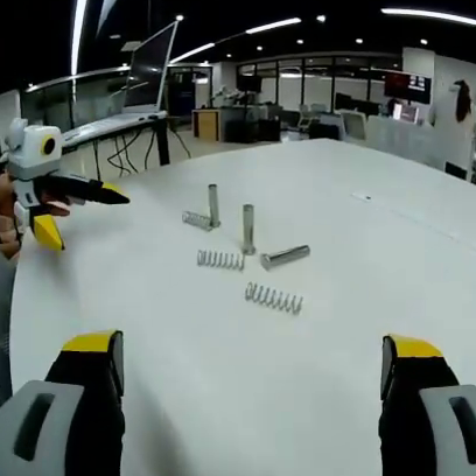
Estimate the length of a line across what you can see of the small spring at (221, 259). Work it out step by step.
Physical size ~ 5.4 cm
Edge pixels: (197, 257), (244, 262)
Apparent size = sqrt((244 - 197)**2 + (262 - 257)**2) = 47 px
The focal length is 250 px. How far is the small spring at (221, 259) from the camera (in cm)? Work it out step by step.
Distance = focal length * physical size / apparent size = 250 * 5.4 / 47 = 28.7 cm
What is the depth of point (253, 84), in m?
4.528
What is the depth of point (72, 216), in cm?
37.9
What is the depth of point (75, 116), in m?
4.382
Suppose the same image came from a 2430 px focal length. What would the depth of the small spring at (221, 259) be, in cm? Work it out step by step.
Distance = focal length * physical size / apparent size = 2430 * 5.4 / 47 = 279.2 cm
